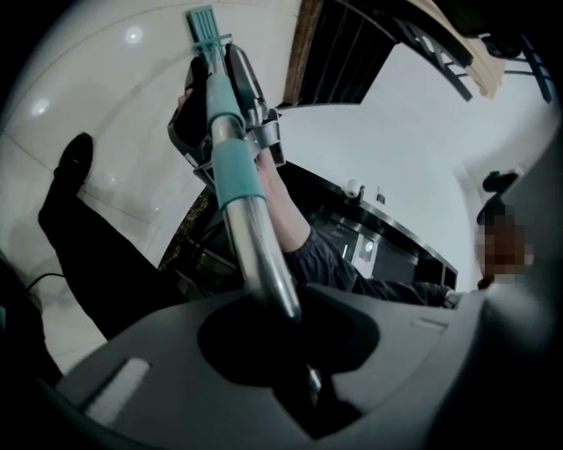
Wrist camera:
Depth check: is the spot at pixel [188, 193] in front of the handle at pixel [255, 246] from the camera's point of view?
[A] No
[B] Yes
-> [A]
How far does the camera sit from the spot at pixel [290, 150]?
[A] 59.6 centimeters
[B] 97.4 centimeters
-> [B]
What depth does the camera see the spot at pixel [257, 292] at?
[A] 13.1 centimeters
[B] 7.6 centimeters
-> [B]
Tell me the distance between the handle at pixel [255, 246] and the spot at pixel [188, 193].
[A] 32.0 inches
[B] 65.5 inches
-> [A]
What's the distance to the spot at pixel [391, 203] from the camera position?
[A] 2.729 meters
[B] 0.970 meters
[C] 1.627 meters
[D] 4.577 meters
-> [B]
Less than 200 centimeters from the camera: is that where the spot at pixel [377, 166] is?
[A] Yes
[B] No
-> [A]
